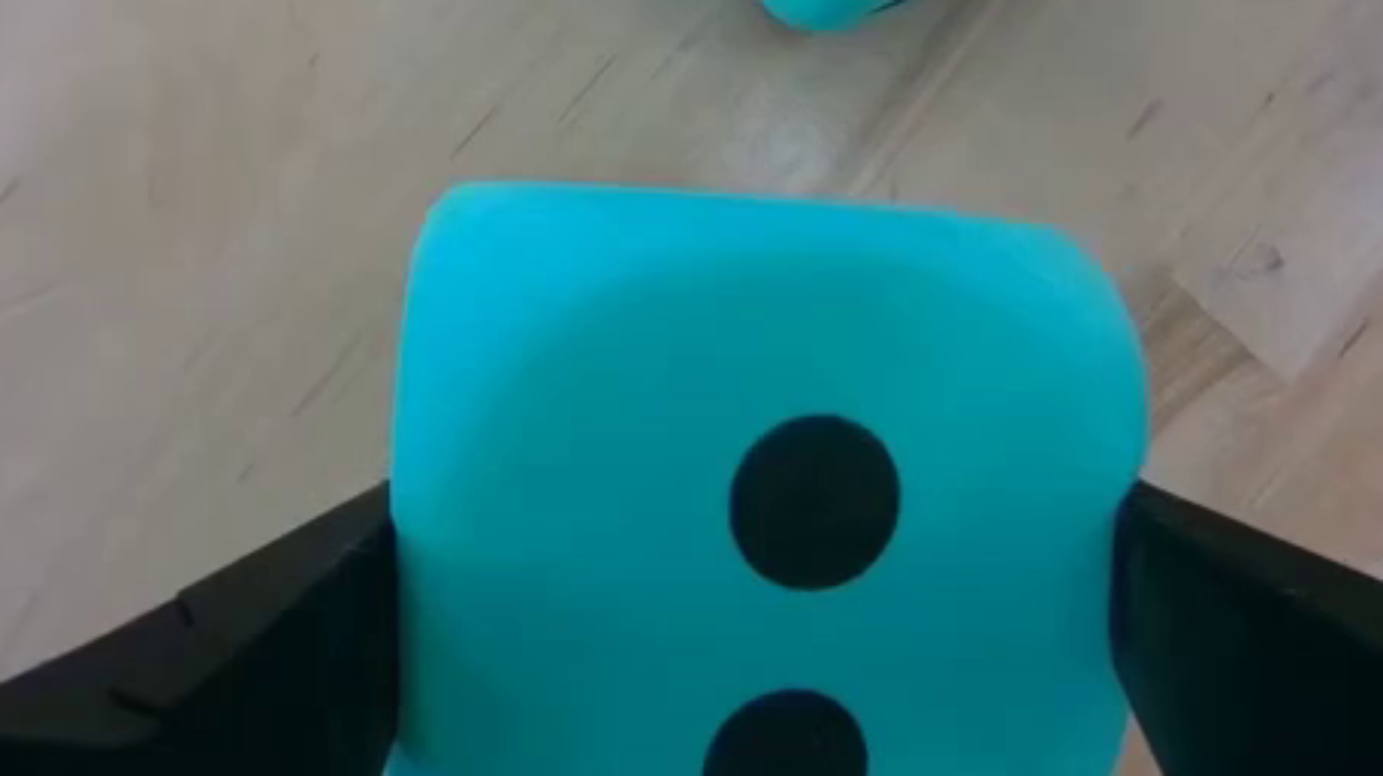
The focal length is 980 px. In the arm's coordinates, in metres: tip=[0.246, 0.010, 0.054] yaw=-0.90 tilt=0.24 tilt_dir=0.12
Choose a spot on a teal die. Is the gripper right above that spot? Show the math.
Teal die: pixel (759, 548)
Where the gripper would land: (766, 511)
Gap right in the image: about -0.005 m
Gap up in the image: about 0.002 m
Image right, in the arm's axes = (cos(yaw), sin(yaw)) = (cos(-0.90), sin(-0.90)) = (0.622, -0.783)
Image up, in the arm's axes = (-sin(yaw), cos(yaw)) = (0.783, 0.622)
Move = gap right * image right + gap up * image up = -0.005 * (0.622, -0.783) + 0.002 * (0.783, 0.622) = (-0.002, 0.005) m
New position = tip + move = (0.246, 0.010) + (-0.002, 0.005) = (0.244, 0.015) m
Distance to move = sqrt((-0.002)^2 + 0.005^2) = 0.005 m
Lined up (within 0.02 m)? 0.005 < 0.02, so yes
